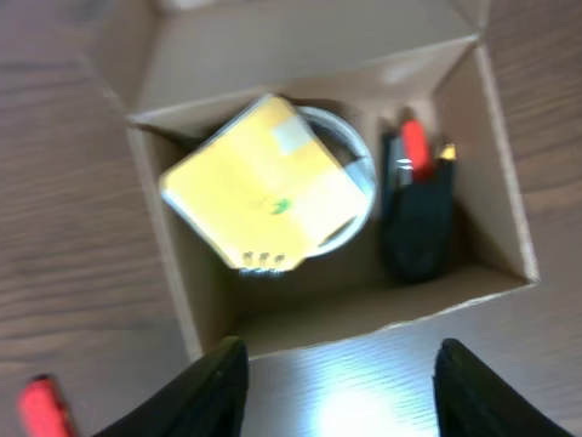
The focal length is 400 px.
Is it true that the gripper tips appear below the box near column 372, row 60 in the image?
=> yes
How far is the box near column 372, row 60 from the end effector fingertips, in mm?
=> approx. 170 millimetres
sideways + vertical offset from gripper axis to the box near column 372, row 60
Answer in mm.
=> right: 20 millimetres; up: 56 millimetres
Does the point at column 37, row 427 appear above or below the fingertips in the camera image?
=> below
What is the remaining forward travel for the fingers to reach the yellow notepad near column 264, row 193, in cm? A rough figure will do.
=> approx. 12 centimetres
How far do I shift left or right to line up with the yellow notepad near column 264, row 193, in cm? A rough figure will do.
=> left: 4 centimetres
